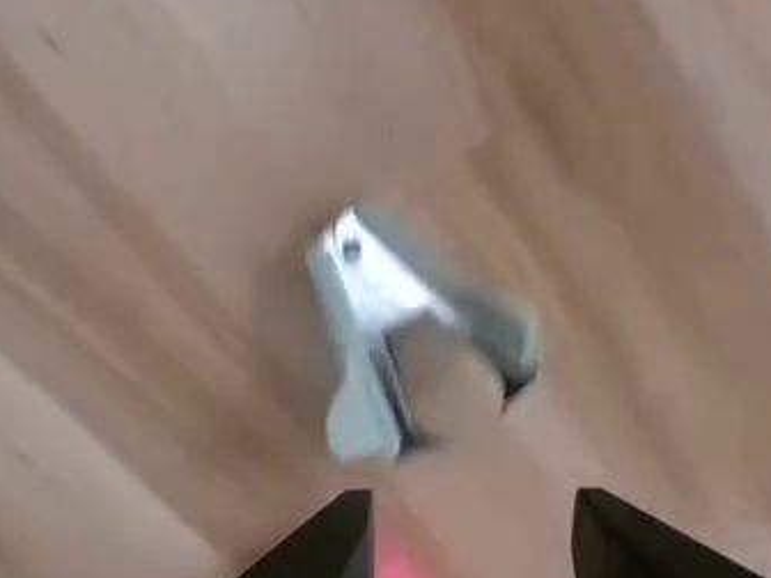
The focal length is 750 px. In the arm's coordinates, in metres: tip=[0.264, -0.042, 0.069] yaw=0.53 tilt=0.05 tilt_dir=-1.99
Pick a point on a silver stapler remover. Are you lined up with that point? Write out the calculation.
Silver stapler remover: at (379, 285)
Spot straight below the gripper: (470, 346)
Gap right in the picture ≈ -0.021 m
Gap up in the picture ≈ 0.017 m
Picture right, in the arm's axes = (cos(yaw), sin(yaw)) = (cos(0.53), sin(0.53)) = (0.863, 0.506)
Picture up, in the arm's axes = (-sin(yaw), cos(yaw)) = (-0.506, 0.863)
Move = gap right × picture right + gap up × picture up = -0.021 × (0.863, 0.506) + 0.017 × (-0.506, 0.863) = (-0.027, 0.004) m
Target = tip + move = (0.264, -0.042) + (-0.027, 0.004) = (0.237, -0.038) m
Distance to move = √((-0.027)² + 0.004²) = 0.027 m
Lined up (within 0.02 m)? 0.027 ≥ 0.02, so no
